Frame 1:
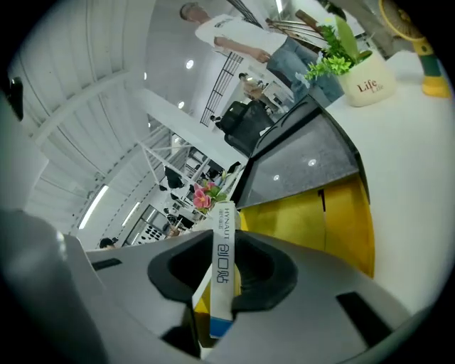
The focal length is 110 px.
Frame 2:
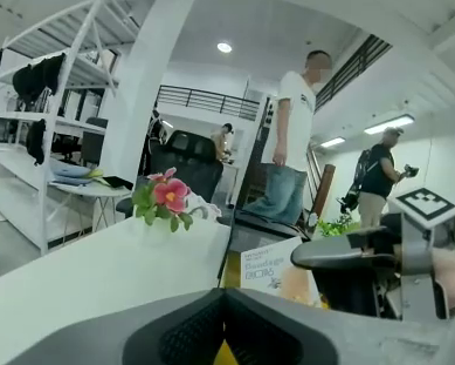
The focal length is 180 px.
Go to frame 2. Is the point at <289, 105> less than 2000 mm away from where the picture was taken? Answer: yes
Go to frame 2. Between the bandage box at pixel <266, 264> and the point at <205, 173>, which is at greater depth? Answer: point at <205, 173>
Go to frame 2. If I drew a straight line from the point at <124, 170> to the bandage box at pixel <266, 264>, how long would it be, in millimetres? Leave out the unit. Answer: 1354
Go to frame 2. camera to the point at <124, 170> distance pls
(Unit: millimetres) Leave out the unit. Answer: 1251
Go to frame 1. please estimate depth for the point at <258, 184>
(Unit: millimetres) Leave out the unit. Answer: 191
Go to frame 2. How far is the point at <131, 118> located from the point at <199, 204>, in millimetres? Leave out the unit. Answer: 809
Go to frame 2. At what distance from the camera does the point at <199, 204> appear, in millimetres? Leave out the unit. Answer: 1165
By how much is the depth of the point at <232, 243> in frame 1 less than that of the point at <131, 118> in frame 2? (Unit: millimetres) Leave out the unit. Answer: 1087
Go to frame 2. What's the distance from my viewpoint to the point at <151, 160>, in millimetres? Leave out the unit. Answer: 1144
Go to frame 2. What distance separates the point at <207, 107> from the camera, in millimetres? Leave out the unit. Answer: 6943
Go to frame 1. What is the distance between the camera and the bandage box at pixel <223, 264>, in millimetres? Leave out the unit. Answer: 85
